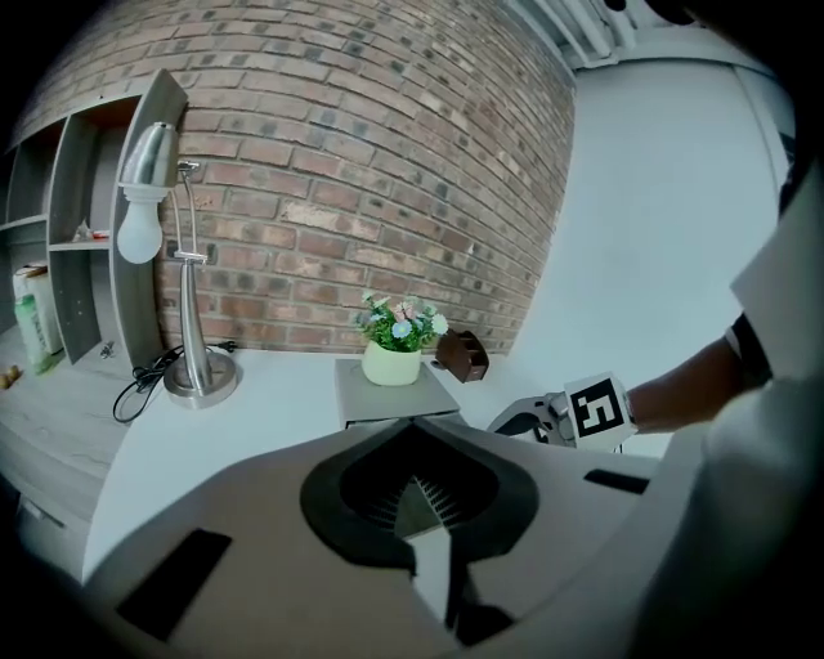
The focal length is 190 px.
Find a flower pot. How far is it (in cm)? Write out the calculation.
Position in the image: (384, 367)
Edge pixels: (362, 360), (418, 371)
Size in the image = sqrt((418 - 362)^2 + (371 - 360)^2) = 57 px
Physical size: about 12.3 cm
Distance = focal length * physical size / size in the image = 190 * 12.3 / 57 = 41.0 cm
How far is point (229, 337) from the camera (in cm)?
38.5
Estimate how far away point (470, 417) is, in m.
0.441
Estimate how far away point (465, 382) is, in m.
0.590
